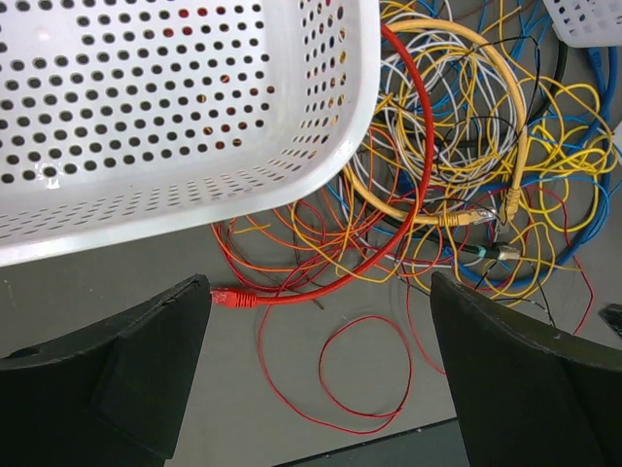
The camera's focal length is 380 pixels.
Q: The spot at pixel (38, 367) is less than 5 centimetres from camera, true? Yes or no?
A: no
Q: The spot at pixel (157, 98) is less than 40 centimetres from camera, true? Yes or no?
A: yes
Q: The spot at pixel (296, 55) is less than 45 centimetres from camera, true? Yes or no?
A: yes
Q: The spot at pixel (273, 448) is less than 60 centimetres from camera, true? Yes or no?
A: yes
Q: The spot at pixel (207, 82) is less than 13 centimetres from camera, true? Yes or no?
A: no
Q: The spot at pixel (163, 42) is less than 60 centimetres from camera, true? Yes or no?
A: yes
